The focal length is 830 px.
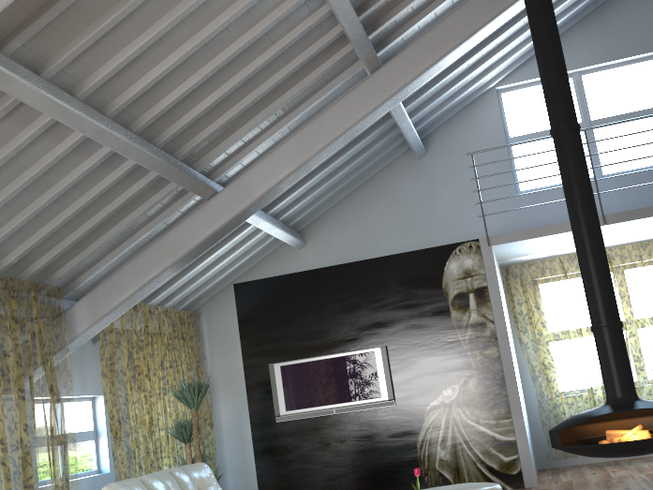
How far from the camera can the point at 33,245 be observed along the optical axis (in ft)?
23.8

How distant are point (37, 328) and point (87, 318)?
8.57 meters

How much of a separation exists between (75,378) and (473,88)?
609cm

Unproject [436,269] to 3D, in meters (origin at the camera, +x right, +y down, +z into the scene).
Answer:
(1.19, 0.26, 9.01)

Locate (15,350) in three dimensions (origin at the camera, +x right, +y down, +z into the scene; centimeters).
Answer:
(-568, 193, 1512)

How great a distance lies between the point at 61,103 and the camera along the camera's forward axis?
215 inches

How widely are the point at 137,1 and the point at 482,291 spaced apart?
4984 millimetres

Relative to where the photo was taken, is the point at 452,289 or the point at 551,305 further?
the point at 551,305

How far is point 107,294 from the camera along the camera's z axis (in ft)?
26.8

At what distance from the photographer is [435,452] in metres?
8.72

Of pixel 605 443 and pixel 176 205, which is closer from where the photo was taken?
pixel 605 443

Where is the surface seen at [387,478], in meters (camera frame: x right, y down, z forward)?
(0.64, 2.46, 8.80)

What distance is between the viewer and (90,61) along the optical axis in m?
5.69

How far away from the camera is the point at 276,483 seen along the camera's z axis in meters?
9.09

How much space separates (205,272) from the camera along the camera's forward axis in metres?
10.5

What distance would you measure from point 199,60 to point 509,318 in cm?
562

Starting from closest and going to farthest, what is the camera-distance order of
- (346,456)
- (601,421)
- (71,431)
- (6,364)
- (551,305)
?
(601,421)
(346,456)
(6,364)
(71,431)
(551,305)

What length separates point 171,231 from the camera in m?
8.10

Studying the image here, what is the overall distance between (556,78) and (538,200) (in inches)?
152

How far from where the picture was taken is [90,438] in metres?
10.0

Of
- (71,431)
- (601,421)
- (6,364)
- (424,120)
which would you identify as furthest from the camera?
(71,431)

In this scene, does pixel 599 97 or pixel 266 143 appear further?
pixel 599 97

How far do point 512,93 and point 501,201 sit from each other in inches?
58.7
